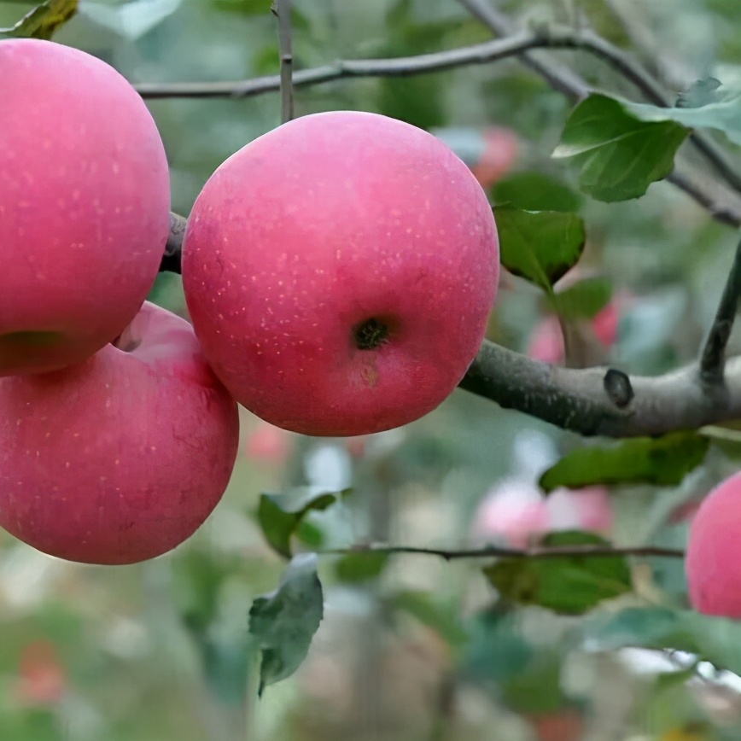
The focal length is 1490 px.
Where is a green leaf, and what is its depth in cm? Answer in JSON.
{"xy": [629, 463], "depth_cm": 49.5}
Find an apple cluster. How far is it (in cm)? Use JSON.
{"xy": [74, 255], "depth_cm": 33.6}
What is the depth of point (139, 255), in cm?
34.6
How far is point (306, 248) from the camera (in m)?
0.35
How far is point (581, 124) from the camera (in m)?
0.39
